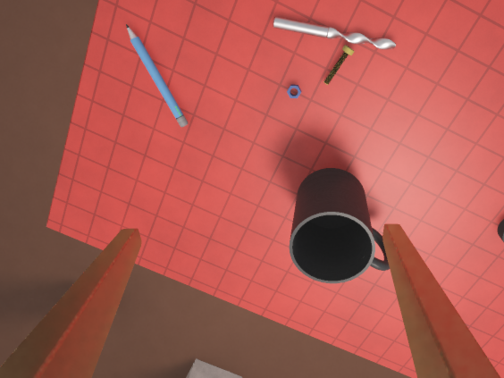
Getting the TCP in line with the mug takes 5.8 centimetres right and 21.2 centimetres down.
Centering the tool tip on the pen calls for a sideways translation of 12.6 centimetres left.
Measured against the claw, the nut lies right.
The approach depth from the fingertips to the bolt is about 27.2 centimetres.
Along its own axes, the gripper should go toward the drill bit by 4.9 centimetres right and 0.4 centimetres up.
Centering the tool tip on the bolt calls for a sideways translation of 5.9 centimetres right.
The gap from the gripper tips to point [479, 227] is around 38.9 centimetres.
